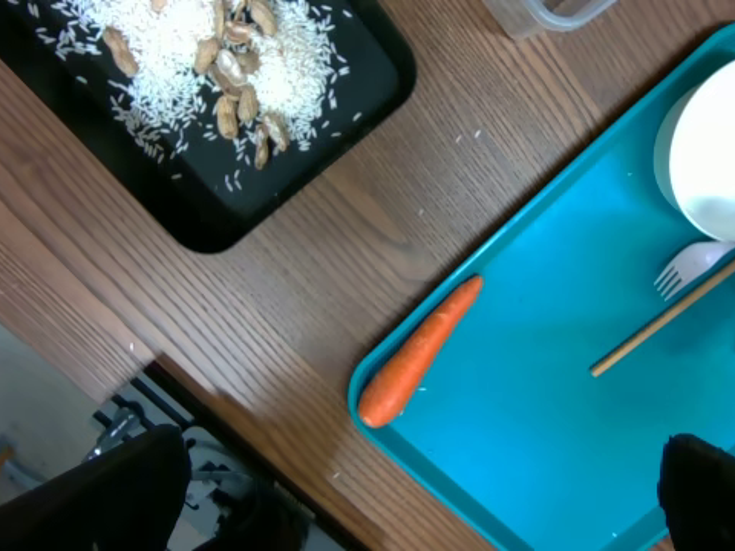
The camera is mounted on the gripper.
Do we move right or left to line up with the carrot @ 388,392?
Left
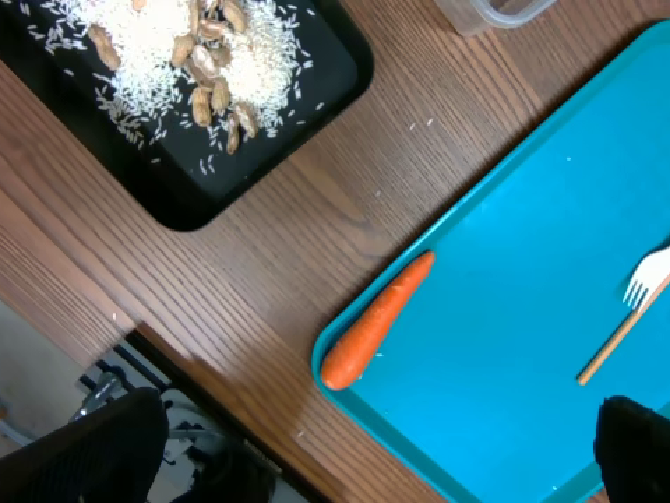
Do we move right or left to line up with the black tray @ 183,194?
Left
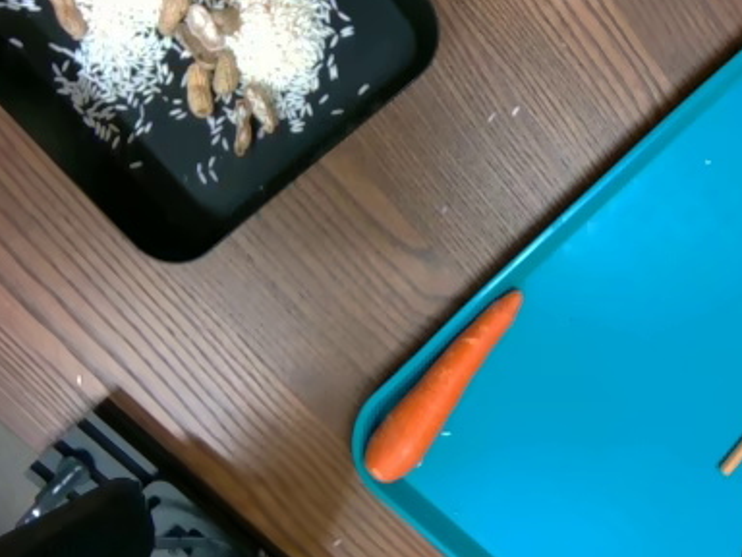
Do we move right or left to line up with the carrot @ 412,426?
Left
